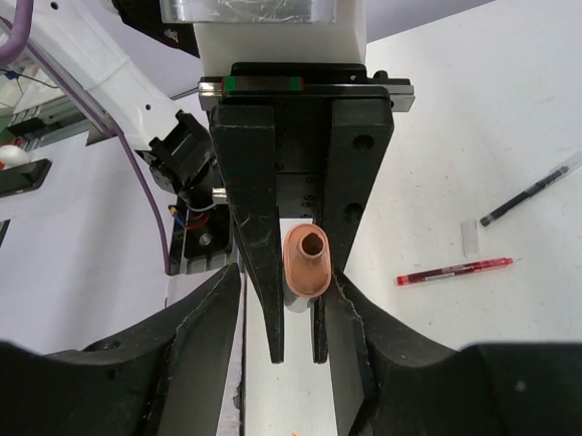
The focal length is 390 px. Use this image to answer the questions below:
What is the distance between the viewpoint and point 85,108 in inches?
30.90

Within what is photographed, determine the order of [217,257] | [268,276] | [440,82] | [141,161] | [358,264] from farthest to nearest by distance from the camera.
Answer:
1. [141,161]
2. [440,82]
3. [217,257]
4. [358,264]
5. [268,276]

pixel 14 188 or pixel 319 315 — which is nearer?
pixel 319 315

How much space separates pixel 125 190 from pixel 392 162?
0.46 meters

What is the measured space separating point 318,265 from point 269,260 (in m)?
0.05

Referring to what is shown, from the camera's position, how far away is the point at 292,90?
0.14m

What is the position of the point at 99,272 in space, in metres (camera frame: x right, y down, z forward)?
(-0.290, 0.082, 0.596)

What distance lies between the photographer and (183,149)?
47.6 cm

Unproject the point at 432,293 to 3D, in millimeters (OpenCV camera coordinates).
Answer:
(148, 78, 403)

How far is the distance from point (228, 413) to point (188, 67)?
63.2 cm

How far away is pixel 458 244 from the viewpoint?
1.393 ft

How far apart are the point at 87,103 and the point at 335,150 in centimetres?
78.4

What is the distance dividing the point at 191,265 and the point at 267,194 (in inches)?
16.28

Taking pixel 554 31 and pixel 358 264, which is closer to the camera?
pixel 358 264

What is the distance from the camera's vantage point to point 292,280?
0.12m

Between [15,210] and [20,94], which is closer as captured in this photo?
[15,210]

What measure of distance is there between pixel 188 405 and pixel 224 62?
111 mm

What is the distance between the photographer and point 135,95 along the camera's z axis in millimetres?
436

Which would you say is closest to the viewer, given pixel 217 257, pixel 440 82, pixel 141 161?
pixel 217 257

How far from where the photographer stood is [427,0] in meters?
0.69

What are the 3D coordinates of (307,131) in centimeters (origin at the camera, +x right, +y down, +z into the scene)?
(0.6, -3.2, 14.7)

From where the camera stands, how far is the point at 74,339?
53.7cm

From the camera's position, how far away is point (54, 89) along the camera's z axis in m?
0.99
